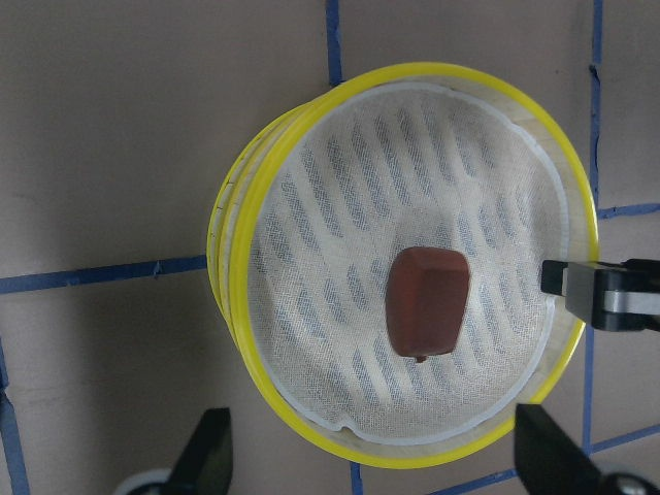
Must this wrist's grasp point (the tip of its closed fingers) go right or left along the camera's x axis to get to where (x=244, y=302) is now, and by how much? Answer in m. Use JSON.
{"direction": "left", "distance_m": 0.054}

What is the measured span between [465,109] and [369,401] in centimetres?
18.3

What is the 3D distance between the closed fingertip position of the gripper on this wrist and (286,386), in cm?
11.6

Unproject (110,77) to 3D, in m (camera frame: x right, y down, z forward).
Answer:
(-0.144, -0.111, 0.310)

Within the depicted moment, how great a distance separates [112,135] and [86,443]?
215 mm

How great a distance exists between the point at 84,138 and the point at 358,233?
18.9 cm

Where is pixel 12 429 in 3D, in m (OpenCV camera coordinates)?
(-0.216, 0.121, 0.321)

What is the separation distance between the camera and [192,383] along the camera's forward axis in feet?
1.159

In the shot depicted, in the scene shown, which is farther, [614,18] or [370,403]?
[614,18]

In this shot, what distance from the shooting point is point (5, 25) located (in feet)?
0.948

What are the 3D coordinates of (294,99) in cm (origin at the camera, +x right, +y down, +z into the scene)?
(-2.8, -10.9, 34.7)

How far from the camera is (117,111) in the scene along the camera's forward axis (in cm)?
31.4

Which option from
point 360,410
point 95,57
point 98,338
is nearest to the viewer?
point 360,410

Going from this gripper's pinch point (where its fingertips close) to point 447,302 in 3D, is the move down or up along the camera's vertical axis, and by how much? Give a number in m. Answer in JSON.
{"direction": "up", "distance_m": 0.026}

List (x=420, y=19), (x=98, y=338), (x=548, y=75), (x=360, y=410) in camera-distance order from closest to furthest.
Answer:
(x=360, y=410)
(x=98, y=338)
(x=420, y=19)
(x=548, y=75)

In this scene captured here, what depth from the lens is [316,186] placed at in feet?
0.896

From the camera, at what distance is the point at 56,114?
304 millimetres

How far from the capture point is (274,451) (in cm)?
38.1

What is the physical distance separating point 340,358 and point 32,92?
9.96 inches

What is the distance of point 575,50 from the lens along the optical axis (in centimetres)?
41.5

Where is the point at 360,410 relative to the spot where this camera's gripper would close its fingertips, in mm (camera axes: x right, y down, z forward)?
(4, 38, 124)

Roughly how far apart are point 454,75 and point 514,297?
146 millimetres

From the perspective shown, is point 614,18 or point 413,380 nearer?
point 413,380

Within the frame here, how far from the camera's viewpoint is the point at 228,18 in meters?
0.327

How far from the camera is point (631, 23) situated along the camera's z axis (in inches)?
16.91

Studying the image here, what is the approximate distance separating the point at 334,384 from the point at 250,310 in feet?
0.223

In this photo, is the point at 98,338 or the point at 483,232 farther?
the point at 98,338
